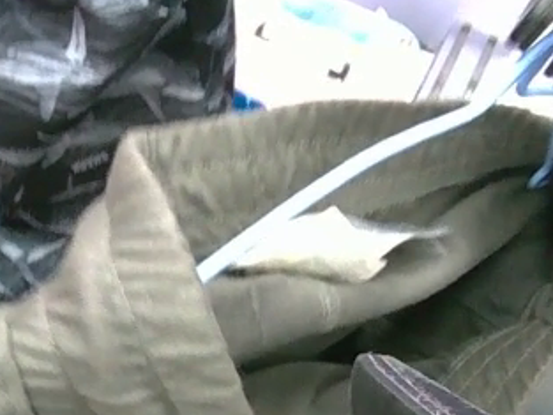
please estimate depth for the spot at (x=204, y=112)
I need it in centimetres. Looks like 45.2 centimetres.
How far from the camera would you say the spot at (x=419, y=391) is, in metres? Depth: 0.121 metres.
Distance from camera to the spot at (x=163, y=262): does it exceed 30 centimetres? No.
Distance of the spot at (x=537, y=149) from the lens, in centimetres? 28.9 centimetres or so.
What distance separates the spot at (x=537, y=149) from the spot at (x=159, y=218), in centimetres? 16.5 centimetres or so.
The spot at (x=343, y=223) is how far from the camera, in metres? Roughly 0.258 metres.
